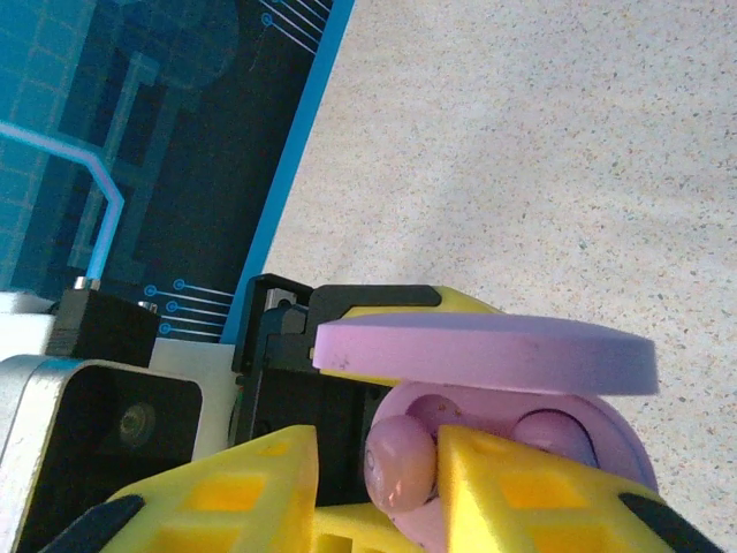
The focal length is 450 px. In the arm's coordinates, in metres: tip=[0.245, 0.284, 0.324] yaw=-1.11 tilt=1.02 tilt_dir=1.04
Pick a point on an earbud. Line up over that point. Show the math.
Earbud: pixel (400, 460)
Where the gripper would land: (381, 448)
Offset right in the image ~ 0.004 m
Offset up in the image ~ -0.002 m
Image right, in the arm's axes = (cos(yaw), sin(yaw)) = (cos(-1.11), sin(-1.11)) = (0.445, -0.896)
Image up, in the arm's axes = (-sin(yaw), cos(yaw)) = (0.896, 0.445)
Move = offset right * image right + offset up * image up = 0.004 * (0.445, -0.896) + (-0.002) * (0.896, 0.445) = (0.000, -0.004) m
Goal = tip + move = (0.245, 0.284) + (0.000, -0.004) = (0.245, 0.280) m
Distance to move = sqrt(0.000**2 + (-0.004)**2) = 0.004 m
Lined up before moving (within 0.02 m)? 0.004 < 0.02, so yes
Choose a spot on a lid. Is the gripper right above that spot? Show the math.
Lid: pixel (484, 354)
Where the gripper would land: (381, 448)
Offset right in the image ~ 0.036 m
Offset up in the image ~ 0.012 m
Image right, in the arm's axes = (cos(yaw), sin(yaw)) = (cos(-1.11), sin(-1.11)) = (0.445, -0.896)
Image up, in the arm's axes = (-sin(yaw), cos(yaw)) = (0.896, 0.445)
Move = offset right * image right + offset up * image up = 0.036 * (0.445, -0.896) + 0.012 * (0.896, 0.445) = (0.027, -0.027) m
Goal = tip + move = (0.245, 0.284) + (0.027, -0.027) = (0.272, 0.257) m
Distance to move = sqrt(0.027**2 + (-0.027)**2) = 0.038 m
Lined up (within 0.02 m)? 0.038 >= 0.02, so no
